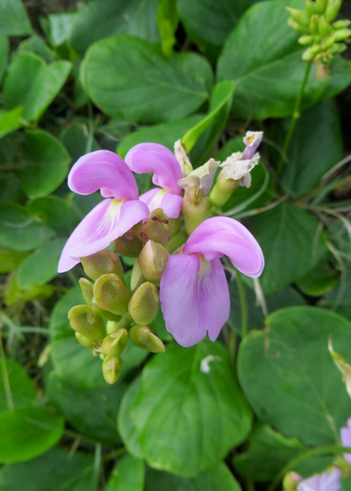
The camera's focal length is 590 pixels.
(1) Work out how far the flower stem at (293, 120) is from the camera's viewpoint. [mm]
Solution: The depth is 189mm.
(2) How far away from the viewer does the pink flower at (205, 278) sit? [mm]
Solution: Around 129mm.
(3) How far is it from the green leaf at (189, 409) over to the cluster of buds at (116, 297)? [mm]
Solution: That's roughly 76mm.
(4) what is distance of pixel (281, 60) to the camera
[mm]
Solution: Depth: 189mm.
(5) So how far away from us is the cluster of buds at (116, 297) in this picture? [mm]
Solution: The cluster of buds at (116, 297) sits about 122mm away.
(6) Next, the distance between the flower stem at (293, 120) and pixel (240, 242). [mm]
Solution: They're about 83mm apart.
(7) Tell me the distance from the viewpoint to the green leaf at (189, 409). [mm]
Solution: The green leaf at (189, 409) sits about 185mm away.
